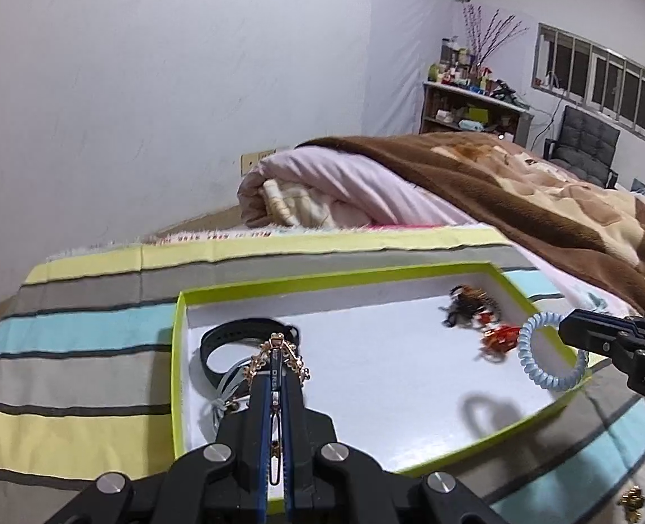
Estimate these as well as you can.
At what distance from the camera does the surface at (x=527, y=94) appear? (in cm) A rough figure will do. 198 centimeters
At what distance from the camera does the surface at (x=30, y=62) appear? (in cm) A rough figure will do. 59 centimeters
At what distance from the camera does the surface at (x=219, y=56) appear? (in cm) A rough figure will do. 105 centimeters
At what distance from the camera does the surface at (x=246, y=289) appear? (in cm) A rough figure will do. 24 centimeters
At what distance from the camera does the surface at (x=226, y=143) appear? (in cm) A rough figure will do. 125 centimeters
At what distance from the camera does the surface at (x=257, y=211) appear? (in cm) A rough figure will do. 69 centimeters
